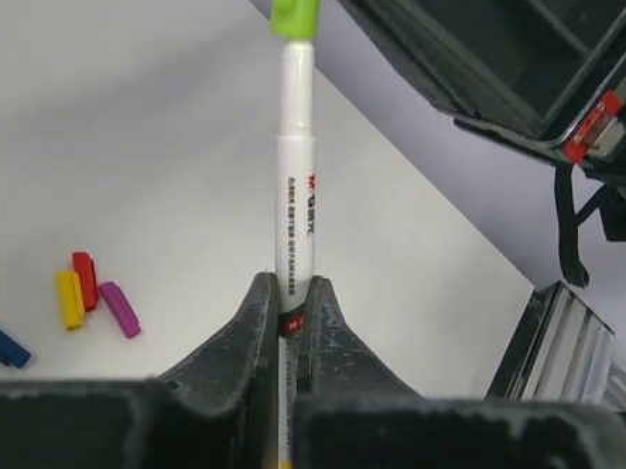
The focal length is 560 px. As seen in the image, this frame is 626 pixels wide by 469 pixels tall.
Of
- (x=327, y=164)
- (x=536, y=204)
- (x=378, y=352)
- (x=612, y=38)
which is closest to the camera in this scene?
(x=612, y=38)

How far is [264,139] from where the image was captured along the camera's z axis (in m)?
0.55

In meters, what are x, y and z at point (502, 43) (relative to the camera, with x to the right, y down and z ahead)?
(0.047, -0.048, 0.136)

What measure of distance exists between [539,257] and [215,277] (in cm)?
42.2

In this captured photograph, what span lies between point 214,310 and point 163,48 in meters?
0.28

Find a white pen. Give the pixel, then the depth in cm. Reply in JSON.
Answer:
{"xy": [298, 165], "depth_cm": 13.0}

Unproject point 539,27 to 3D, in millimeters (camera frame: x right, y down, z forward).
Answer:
(56, -52, 135)

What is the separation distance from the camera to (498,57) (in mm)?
137

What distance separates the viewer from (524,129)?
14.1 centimetres

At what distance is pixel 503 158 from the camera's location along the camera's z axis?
62.7 cm

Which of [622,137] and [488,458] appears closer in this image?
[488,458]

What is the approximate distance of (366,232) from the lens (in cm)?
55.2

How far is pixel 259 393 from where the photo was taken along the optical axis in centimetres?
7.7

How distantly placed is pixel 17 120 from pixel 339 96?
0.35m

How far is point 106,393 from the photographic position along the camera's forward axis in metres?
0.04

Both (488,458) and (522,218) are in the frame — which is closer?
(488,458)

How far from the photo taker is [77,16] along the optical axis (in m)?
0.51

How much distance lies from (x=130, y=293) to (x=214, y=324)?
0.212ft
